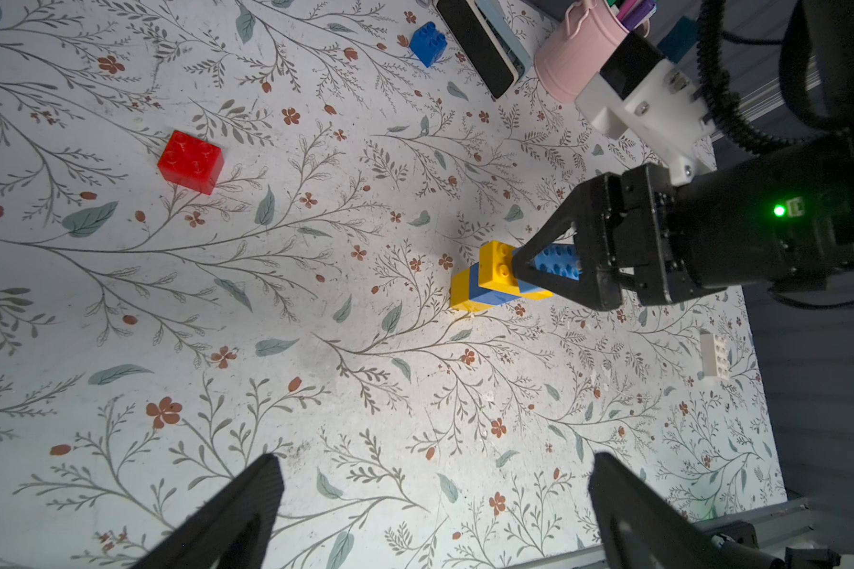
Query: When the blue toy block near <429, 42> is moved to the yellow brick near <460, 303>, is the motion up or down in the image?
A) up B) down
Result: B
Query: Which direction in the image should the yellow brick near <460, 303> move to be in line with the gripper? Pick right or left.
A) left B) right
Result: A
